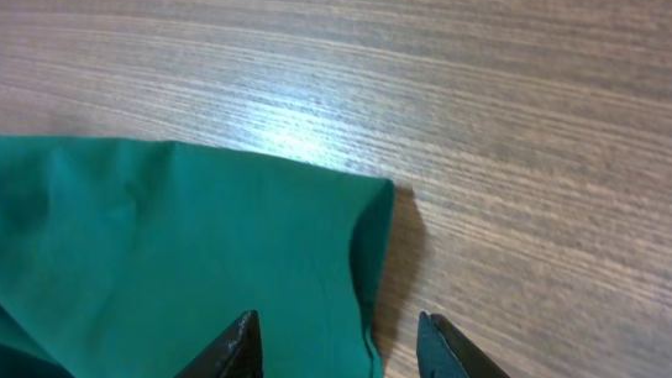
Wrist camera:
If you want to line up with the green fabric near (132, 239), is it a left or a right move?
I'm going with left.
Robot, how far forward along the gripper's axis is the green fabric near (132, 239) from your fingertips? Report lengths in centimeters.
13.5 cm or so.
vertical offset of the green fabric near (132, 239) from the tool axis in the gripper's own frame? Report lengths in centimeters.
Go 6.1 cm down.
